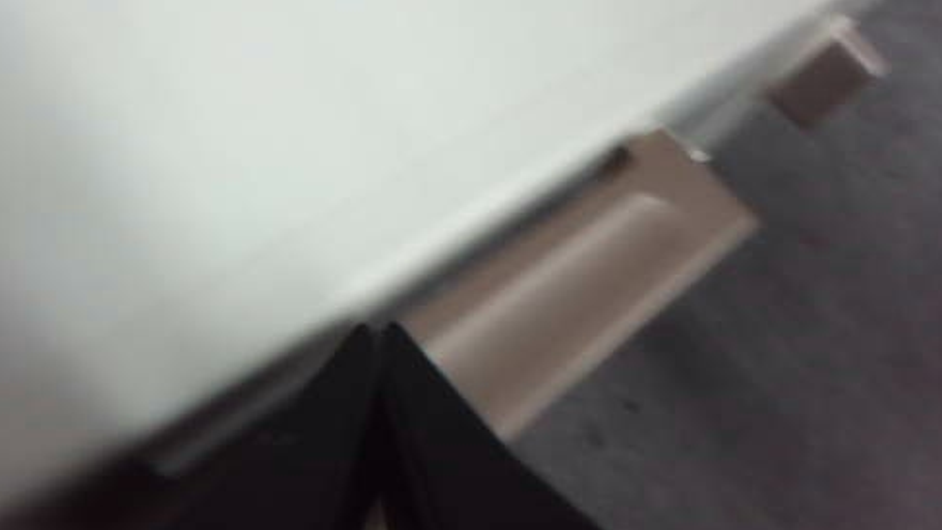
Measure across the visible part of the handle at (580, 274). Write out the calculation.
Actual size ≈ 2.4 cm
Edge pixels: (536, 222), (632, 334)
Size in the image = √((632 - 536)² + (334 - 222)²) = 148 px
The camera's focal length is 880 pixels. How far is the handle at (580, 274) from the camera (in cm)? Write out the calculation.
Distance from the camera = focal length · actual size / size in the image = 880 · 2.4 / 148 = 14.3 cm
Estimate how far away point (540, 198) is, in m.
0.151
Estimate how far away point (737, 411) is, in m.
0.379
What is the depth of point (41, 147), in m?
0.127
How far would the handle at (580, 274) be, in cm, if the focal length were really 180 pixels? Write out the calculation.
Distance from the camera = focal length · actual size / size in the image = 180 · 2.4 / 148 = 2.9 cm
